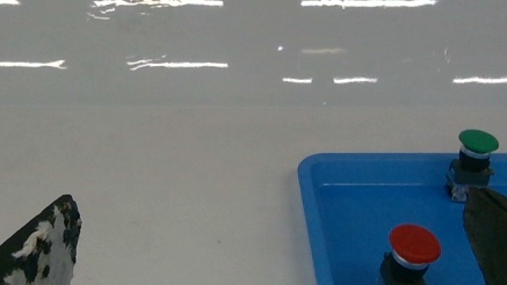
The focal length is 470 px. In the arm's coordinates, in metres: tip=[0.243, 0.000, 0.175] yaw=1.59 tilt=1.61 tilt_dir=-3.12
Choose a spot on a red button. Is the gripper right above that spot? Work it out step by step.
Red button: pixel (417, 246)
Going straight down, the gripper lands: below the picture
Offset right in the picture ≈ 0.131 m
Offset up in the picture ≈ 0.184 m
Picture right, in the arm's axes = (cos(yaw), sin(yaw)) = (cos(1.59), sin(1.59)) = (-0.019, 1.000)
Picture up, in the arm's axes = (-sin(yaw), cos(yaw)) = (-1.000, -0.019)
Move = offset right × picture right + offset up × picture up = 0.131 × (-0.019, 1.000) + 0.184 × (-1.000, -0.019) = (-0.186, 0.128) m
New position = tip + move = (0.243, 0.000) + (-0.186, 0.128) = (0.057, 0.128) m
Distance to move = √((-0.186)² + 0.128²) = 0.226 m
Lined up (within 0.02 m)? 0.226 ≥ 0.02, so no
